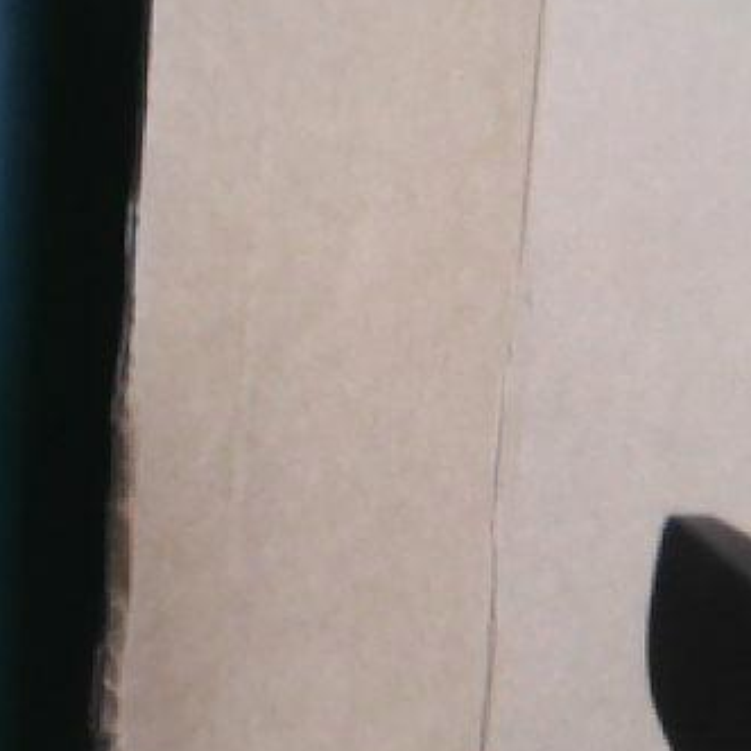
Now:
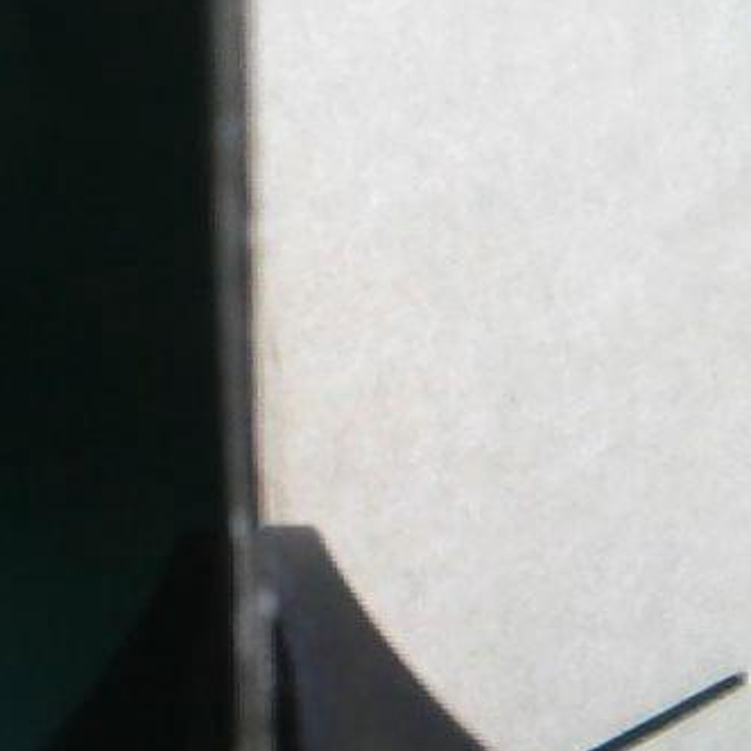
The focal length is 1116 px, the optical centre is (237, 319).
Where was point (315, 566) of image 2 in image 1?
on the gripper
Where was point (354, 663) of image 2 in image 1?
on the gripper
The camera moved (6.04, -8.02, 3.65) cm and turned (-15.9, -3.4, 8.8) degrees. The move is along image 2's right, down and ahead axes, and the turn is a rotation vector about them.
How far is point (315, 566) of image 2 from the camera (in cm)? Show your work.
Match in image 1: it moves with the camera, so can't triangulate
Depth by eye ≈ 10.6 cm
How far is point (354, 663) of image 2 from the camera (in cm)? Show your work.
Match in image 1: it moves with the camera, so can't triangulate
Depth by eye ≈ 8.8 cm
